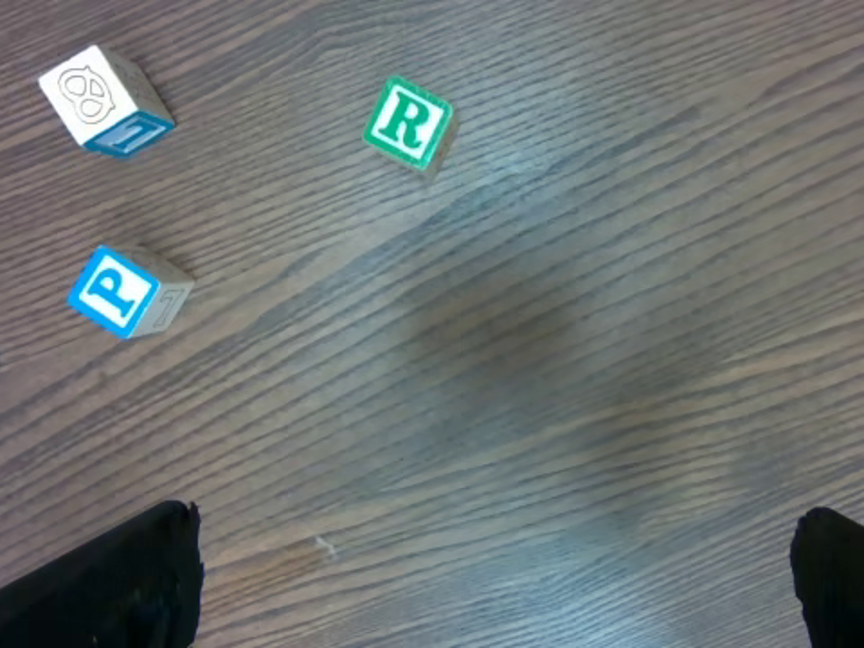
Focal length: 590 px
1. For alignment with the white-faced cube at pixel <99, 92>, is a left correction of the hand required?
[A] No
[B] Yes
B
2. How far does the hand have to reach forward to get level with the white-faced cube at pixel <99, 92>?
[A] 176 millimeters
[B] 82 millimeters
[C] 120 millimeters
A
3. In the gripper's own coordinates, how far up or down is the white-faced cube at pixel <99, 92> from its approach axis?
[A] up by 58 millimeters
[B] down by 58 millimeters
A
